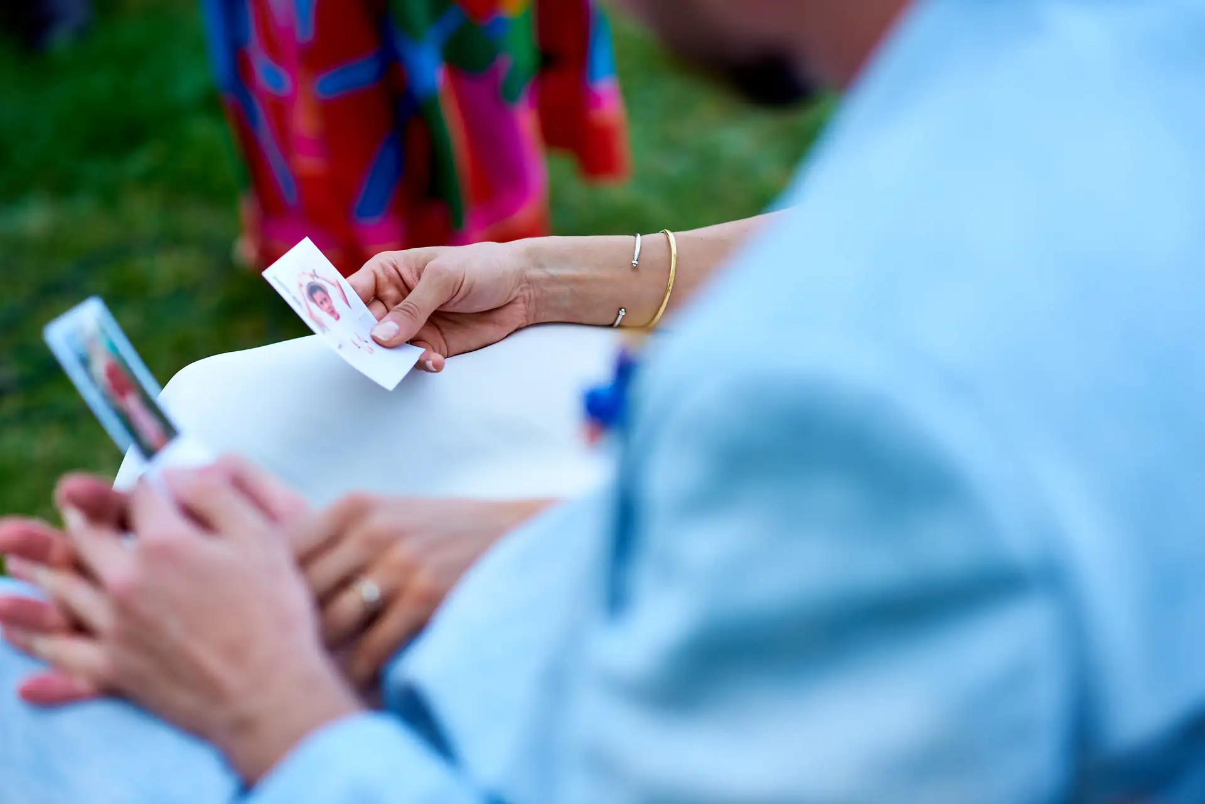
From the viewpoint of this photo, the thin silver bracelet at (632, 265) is 0.875 m away.
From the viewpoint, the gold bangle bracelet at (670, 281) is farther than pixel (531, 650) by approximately 0.246 m.
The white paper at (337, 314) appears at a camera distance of 0.820 m.
